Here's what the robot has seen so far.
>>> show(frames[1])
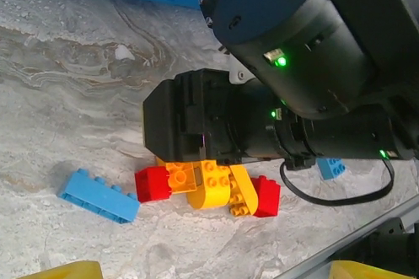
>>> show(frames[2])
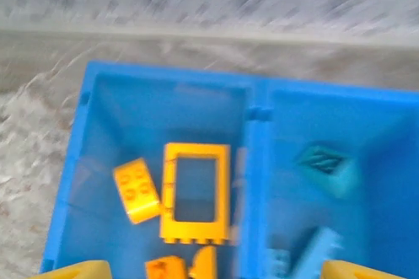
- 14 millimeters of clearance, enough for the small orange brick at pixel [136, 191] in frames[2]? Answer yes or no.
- no
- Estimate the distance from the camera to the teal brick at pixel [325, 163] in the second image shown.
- Roughly 356 millimeters.
